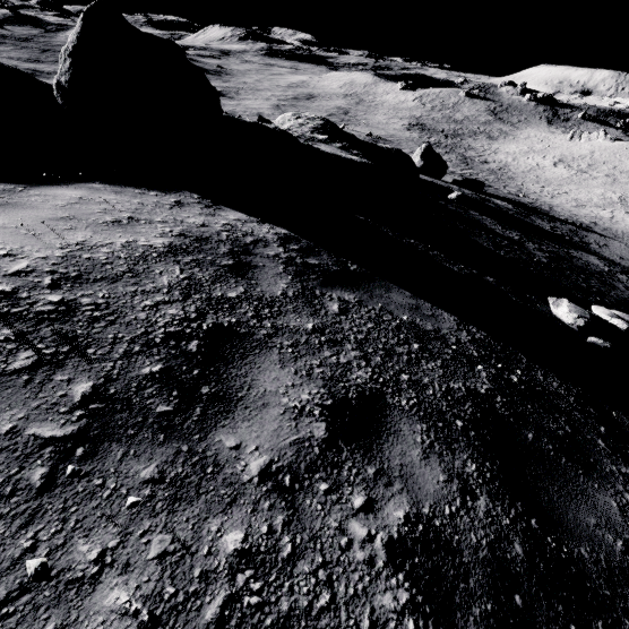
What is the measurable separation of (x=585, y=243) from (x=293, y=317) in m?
27.8

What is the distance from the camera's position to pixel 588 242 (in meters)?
24.9

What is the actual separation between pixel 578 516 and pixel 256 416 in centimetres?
215

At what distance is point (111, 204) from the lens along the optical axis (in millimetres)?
4283

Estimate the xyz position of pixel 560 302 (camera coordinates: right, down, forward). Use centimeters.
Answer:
(498, -26, 760)

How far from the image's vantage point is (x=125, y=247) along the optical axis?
10.6ft

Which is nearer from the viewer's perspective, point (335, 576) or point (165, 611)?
point (165, 611)

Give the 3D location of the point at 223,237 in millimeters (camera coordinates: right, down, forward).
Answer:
(-1108, -938, 4277)

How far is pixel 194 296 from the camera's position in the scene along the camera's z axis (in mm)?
2920

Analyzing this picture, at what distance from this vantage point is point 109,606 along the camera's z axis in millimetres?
1187

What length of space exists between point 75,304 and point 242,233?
2585 millimetres

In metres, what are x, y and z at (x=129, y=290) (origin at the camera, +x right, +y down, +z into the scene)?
(-1.41, -0.19, 2.68)

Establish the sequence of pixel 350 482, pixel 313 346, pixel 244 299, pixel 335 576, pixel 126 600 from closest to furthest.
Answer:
pixel 126 600 → pixel 335 576 → pixel 350 482 → pixel 313 346 → pixel 244 299

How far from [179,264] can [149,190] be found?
113 inches

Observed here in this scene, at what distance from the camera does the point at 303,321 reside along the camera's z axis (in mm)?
3215

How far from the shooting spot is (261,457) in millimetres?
1876

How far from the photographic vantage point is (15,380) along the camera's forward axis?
1.72m

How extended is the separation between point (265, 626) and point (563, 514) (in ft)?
6.70

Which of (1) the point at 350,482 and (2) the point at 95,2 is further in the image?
(2) the point at 95,2

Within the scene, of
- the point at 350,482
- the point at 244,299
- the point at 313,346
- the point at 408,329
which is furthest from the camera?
the point at 408,329

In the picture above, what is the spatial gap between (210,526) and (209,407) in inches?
25.2

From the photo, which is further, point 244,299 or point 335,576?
point 244,299

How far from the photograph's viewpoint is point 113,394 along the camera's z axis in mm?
1862
